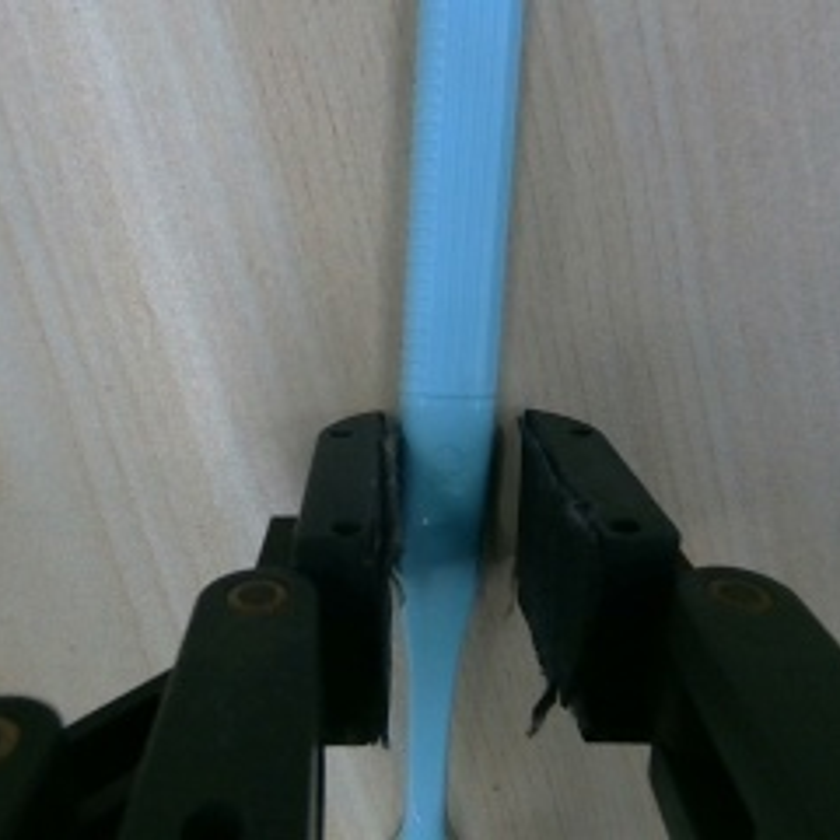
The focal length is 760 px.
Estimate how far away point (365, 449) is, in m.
0.084
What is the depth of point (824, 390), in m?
0.110
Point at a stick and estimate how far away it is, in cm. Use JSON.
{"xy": [460, 264], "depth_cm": 8.6}
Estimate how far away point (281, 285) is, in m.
0.105
